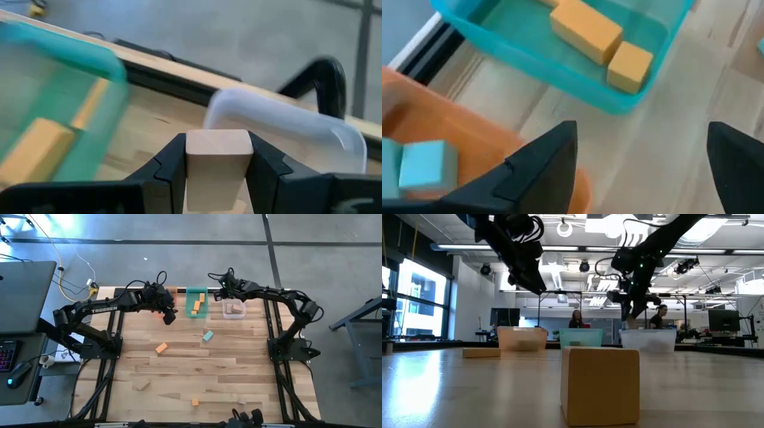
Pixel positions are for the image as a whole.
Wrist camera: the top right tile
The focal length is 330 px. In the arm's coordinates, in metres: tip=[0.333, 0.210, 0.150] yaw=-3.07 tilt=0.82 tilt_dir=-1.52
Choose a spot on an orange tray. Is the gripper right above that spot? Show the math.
Orange tray: at (416, 113)
Going straight down, the gripper lands at: (629, 199)
Offset right in the picture: about -0.178 m
Offset up in the picture: about 0.066 m
Picture right, in the arm's axes = (cos(yaw), sin(yaw)) = (cos(-3.07), sin(-3.07)) = (-0.997, -0.072)
Picture up, in the arm's axes = (-sin(yaw), cos(yaw)) = (0.072, -0.997)
Move = offset right * picture right + offset up * picture up = -0.178 * (-0.997, -0.072) + 0.066 * (0.072, -0.997) = (0.182, -0.053) m
New position = tip + move = (0.333, 0.210) + (0.182, -0.053) = (0.515, 0.157) m
Distance to move = sqrt(0.182^2 + (-0.053)^2) = 0.190 m
Lined up (within 0.02 m)? 0.190 >= 0.02, so no
